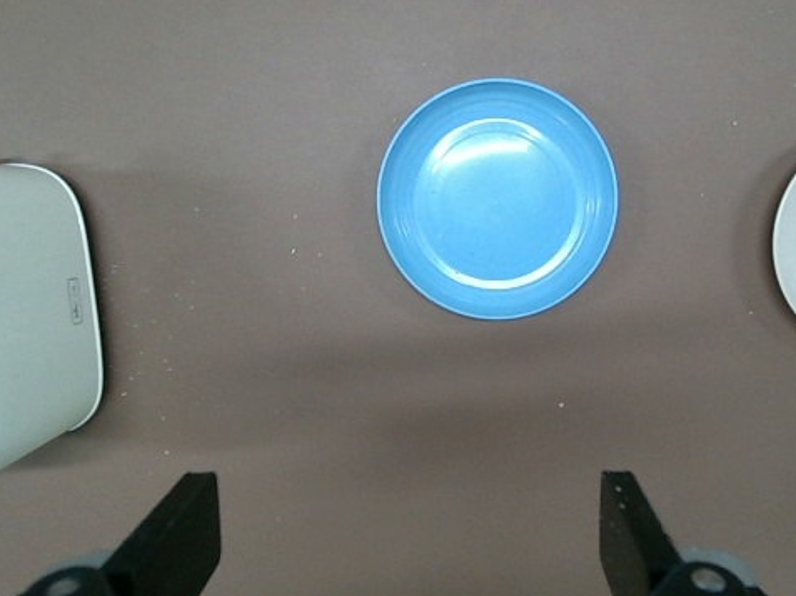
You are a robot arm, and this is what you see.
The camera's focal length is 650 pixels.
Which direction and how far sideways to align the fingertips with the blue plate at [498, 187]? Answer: Right: 4.8 cm
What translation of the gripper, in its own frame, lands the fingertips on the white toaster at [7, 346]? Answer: Left: 29.5 cm; down: 3.4 cm; forward: 27.3 cm
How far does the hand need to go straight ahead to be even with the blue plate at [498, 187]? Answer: About 39.0 cm
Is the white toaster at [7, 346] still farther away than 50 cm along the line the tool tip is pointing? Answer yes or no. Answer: No
